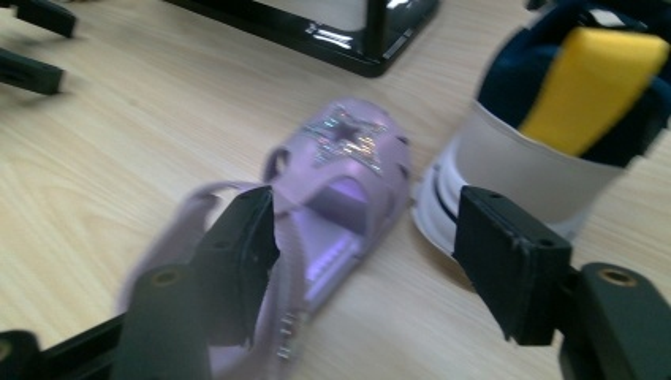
Euclidean the surface at x=94, y=282–the surface at x=228, y=225 - 0.148 meters
camera range to the surface at x=94, y=282 - 0.178 meters
more distant: the surface at x=228, y=225 or the surface at x=138, y=68 - The surface at x=138, y=68
the surface at x=113, y=271 depth from viewpoint - 0.181 meters
the surface at x=64, y=258 depth - 0.186 meters
